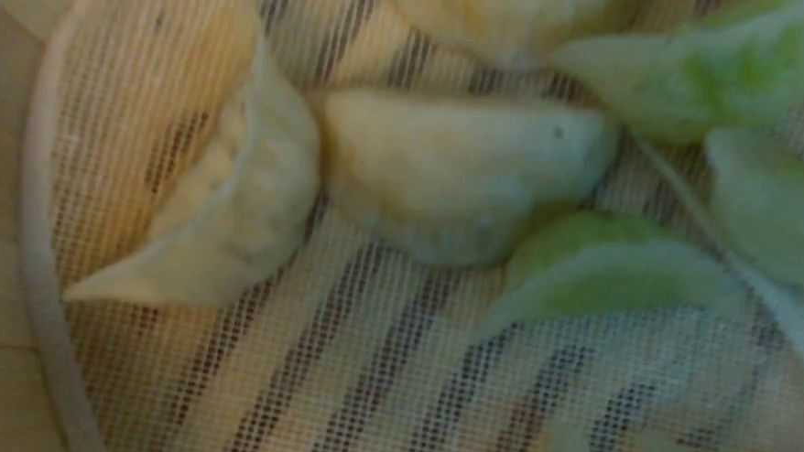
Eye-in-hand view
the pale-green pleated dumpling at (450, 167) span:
4.7 centimeters
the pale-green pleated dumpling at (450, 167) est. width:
2.8 centimeters
